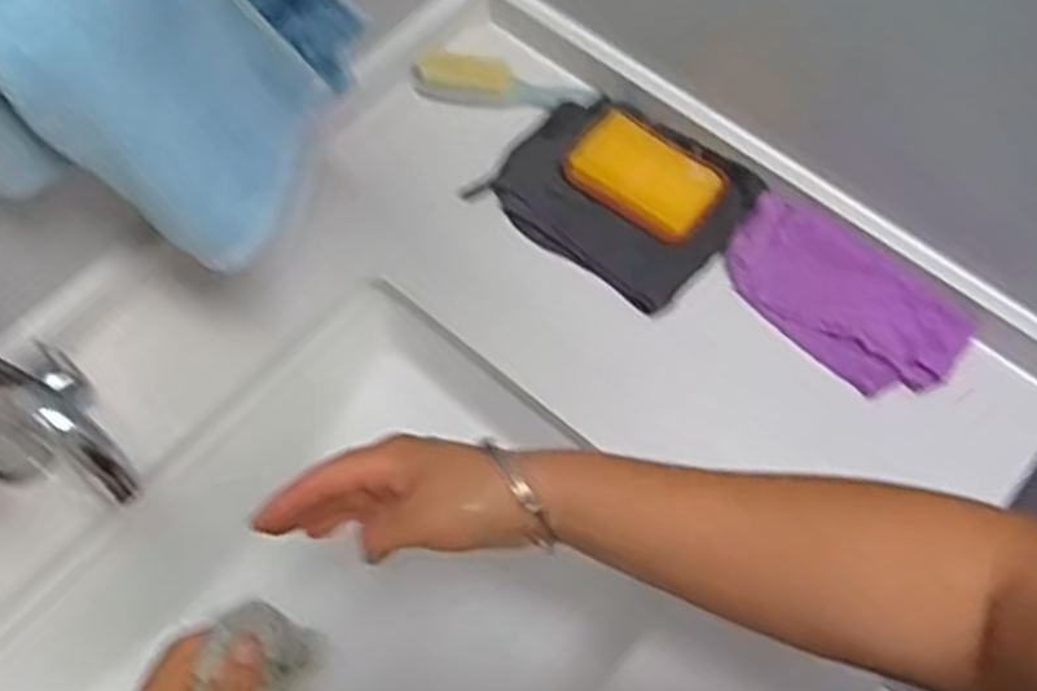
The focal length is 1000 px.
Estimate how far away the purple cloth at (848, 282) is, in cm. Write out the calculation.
Edge pixels: (741, 224), (946, 379)
Physical size ≈ 18.8 cm
Size in the image = √((946 - 741)² + (379 - 224)²) = 257 px
Depth = focal length · physical size / size in the image = 1000 · 18.8 / 257 = 73.2 cm
